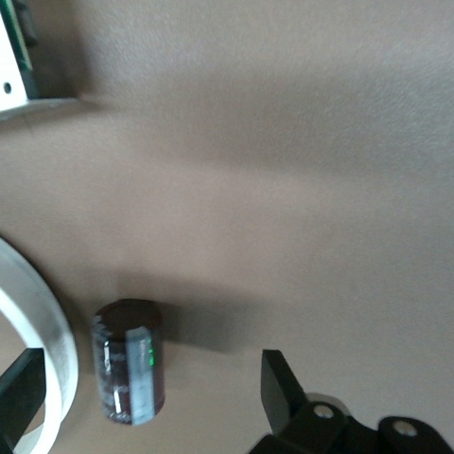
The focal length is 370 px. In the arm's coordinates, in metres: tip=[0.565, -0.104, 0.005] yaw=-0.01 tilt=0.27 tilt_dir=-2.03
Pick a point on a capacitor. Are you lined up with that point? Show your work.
Capacitor: pixel (128, 325)
Spot straight below the gripper: (153, 369)
Error right in the picture: about -0.007 m
Error up in the picture: about 0.028 m
Picture right, in the arm's axes = (cos(yaw), sin(yaw)) = (cos(-0.01), sin(-0.01)) = (1.000, -0.010)
Picture up, in the arm's axes = (-sin(yaw), cos(yaw)) = (0.010, 1.000)
Move = error right * picture right + error up * picture up = -0.007 * (1.000, -0.010) + 0.028 * (0.010, 1.000) = (-0.007, 0.028) m
Goal = tip + move = (0.565, -0.104) + (-0.007, 0.028) = (0.558, -0.076) m
Length of the move = sqrt((-0.007)^2 + 0.028^2) = 0.029 m
Lined up (within 0.02 m)? 0.029 >= 0.02, so no
